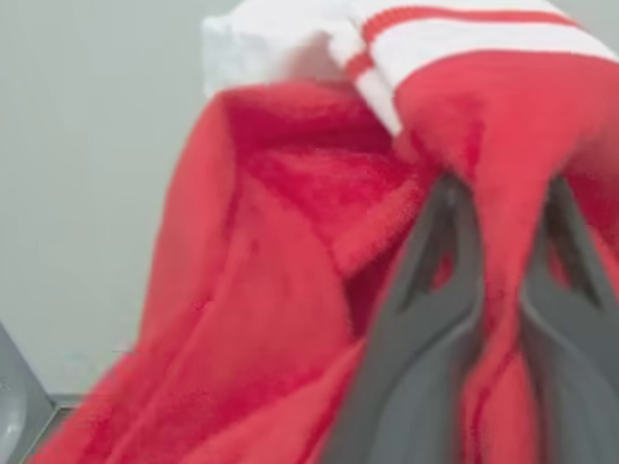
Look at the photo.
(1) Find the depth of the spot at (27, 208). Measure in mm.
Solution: 794 millimeters
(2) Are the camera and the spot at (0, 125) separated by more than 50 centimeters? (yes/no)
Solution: yes
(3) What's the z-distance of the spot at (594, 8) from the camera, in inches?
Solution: 20 inches
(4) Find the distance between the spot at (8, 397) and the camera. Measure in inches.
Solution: 38 inches
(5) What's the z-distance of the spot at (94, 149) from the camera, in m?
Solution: 0.72 meters
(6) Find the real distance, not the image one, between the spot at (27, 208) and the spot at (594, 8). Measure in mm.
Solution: 543 millimeters
